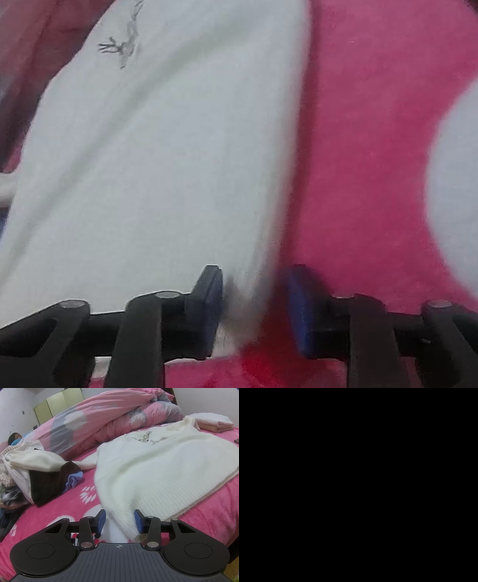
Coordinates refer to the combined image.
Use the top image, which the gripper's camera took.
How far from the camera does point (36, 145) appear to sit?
51.9 cm

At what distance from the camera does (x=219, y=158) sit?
0.694ft

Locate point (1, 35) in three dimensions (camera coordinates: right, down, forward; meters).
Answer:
(-0.419, -0.270, 0.645)

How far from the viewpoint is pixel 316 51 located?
22.5 cm

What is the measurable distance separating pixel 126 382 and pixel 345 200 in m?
0.117

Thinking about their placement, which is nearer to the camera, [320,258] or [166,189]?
[320,258]

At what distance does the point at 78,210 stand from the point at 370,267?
233 millimetres

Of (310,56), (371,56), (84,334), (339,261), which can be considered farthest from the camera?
(310,56)

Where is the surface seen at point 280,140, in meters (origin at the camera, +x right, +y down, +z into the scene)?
(0.018, -0.023, 0.188)

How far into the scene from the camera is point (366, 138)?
17.0 centimetres

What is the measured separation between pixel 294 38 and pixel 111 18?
1.285 feet

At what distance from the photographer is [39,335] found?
0.082 metres

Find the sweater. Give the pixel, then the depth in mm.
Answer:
(167, 99), 295 mm

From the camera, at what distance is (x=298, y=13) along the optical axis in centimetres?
22.9

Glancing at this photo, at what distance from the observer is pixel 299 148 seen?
19.7 cm

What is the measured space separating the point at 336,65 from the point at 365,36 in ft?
0.071

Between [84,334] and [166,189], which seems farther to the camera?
[166,189]

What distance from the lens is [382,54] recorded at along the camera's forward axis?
187 mm

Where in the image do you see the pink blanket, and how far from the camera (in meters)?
(378, 34), 0.195 meters
